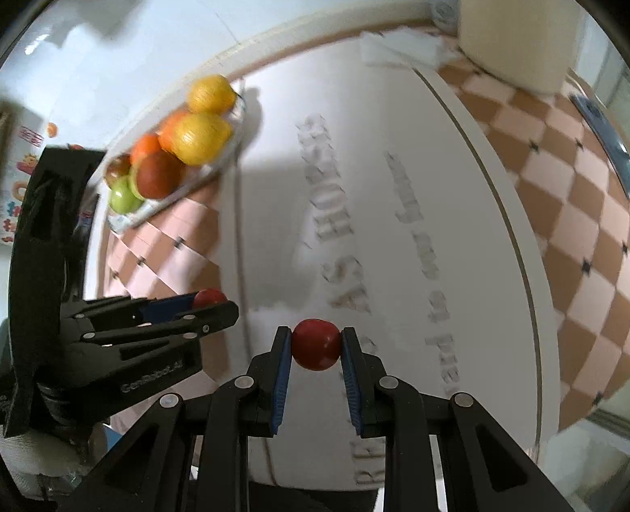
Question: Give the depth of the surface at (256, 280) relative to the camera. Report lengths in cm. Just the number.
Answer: 21.9

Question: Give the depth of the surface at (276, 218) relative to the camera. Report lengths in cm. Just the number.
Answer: 22.8

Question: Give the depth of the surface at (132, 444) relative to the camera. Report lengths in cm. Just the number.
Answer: 4.0

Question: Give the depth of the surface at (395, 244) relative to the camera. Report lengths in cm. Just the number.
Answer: 18.9

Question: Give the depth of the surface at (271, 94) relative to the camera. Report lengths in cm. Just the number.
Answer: 28.5

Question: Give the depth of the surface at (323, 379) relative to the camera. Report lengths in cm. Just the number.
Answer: 17.8

